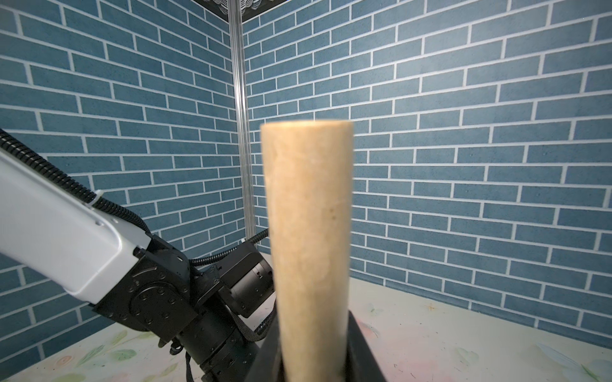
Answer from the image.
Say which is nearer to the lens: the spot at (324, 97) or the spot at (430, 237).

The nearer to the camera, of the spot at (324, 97) and the spot at (430, 237), is the spot at (430, 237).

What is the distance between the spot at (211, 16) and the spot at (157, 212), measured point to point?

The spot at (157, 212) lies at a distance from the spot at (211, 16) of about 633 millimeters.

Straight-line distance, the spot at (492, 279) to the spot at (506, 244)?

Taking depth into account, the spot at (492, 279) and the spot at (506, 244) are 89 millimeters apart.

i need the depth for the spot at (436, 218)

From the viewpoint of this photo, the spot at (436, 218) is 571 millimeters away.

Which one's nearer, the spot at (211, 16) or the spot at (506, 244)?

Depth-wise, of the spot at (211, 16) and the spot at (506, 244), the nearer is the spot at (506, 244).

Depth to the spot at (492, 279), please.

The spot at (492, 279) has a depth from the camera of 528 millimeters.

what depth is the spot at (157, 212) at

The image puts the spot at (157, 212) at a depth of 638 millimeters.

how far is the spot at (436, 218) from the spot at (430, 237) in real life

The direct distance between the spot at (430, 237) and the spot at (436, 218) works out to 53 millimeters.

